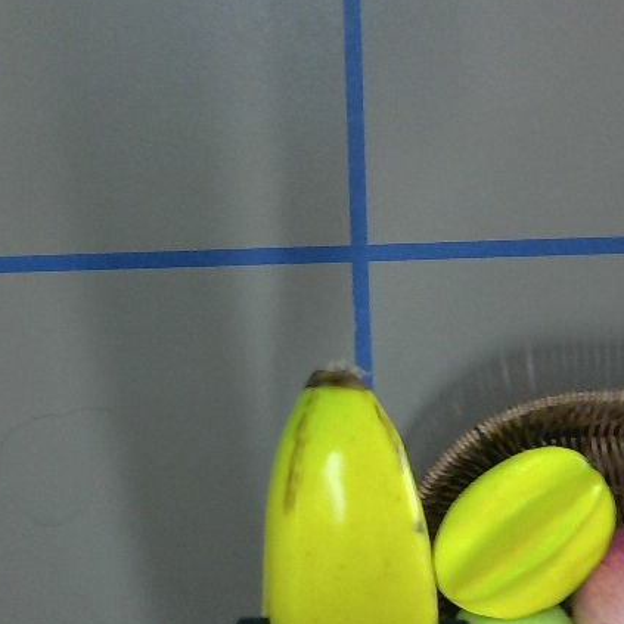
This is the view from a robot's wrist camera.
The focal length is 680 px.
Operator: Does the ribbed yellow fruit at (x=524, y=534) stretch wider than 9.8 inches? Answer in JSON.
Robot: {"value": false}
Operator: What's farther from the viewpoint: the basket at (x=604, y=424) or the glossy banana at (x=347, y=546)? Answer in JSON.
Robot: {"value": "basket"}
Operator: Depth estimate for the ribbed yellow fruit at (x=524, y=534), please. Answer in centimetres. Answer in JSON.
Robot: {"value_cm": 33.7}
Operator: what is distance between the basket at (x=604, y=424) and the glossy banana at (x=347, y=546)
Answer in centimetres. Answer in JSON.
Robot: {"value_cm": 29.9}
